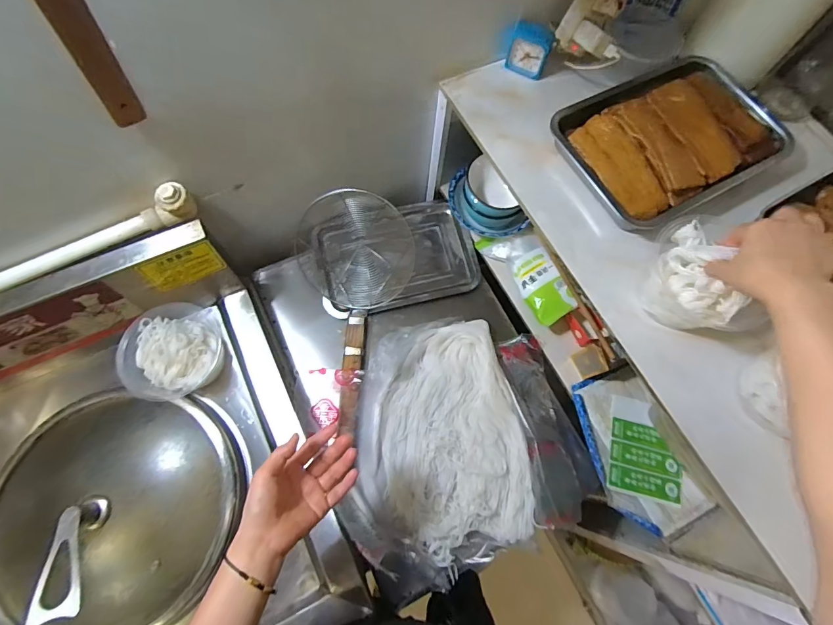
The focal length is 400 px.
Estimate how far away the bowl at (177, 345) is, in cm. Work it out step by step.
Edges: (115, 356), (226, 356)
Actual size ≈ 17.0 cm
Apparent size = 226 - 115 = 111 px
Distance from the camera = focal length * actual size / apparent size = 400 * 17.0 / 111 = 61.3 cm
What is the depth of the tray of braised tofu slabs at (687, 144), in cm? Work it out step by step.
Edges: (584, 181), (752, 97)
Actual size ≈ 26.4 cm
Apparent size = sqrt((752 - 584)^2 + (181 - 97)^2) = 188 px
Distance from the camera = focal length * actual size / apparent size = 400 * 26.4 / 188 = 56.2 cm
